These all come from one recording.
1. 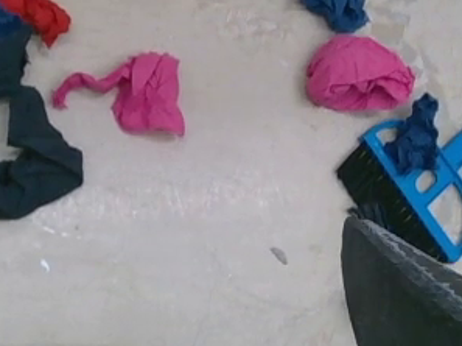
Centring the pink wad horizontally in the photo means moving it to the left.
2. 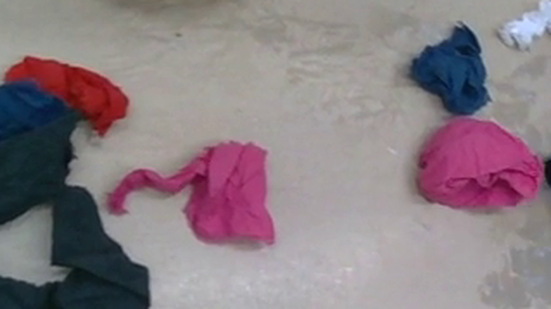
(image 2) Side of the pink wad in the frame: right.
